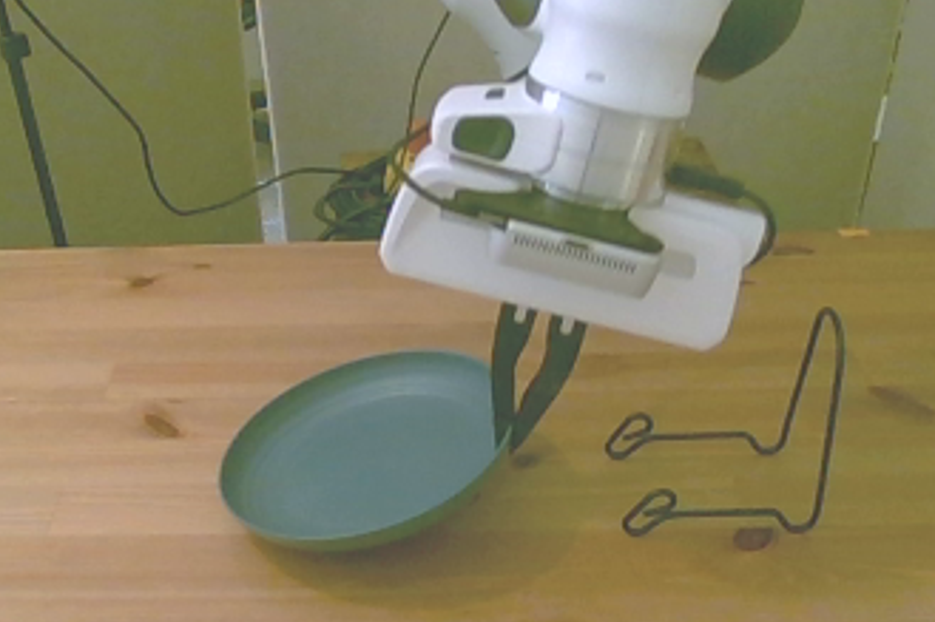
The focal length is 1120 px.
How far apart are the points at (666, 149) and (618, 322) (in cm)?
10.3
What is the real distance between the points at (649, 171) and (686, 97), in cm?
4.1
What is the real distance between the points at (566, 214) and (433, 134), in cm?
8.1
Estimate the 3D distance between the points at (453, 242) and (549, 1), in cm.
13.6
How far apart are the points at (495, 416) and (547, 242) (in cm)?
11.4
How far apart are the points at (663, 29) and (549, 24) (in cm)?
6.3
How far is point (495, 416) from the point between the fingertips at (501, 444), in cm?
2.8
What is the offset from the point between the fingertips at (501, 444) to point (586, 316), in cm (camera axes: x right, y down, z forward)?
4.2, -7.8, -6.0
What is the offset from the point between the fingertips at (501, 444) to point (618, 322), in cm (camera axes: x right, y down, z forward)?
5.9, -7.4, -6.1
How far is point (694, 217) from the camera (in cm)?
59.3
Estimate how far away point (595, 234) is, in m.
0.604
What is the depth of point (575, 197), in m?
0.568
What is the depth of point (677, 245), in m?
0.597
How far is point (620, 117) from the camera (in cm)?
55.3
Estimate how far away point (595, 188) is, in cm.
56.5
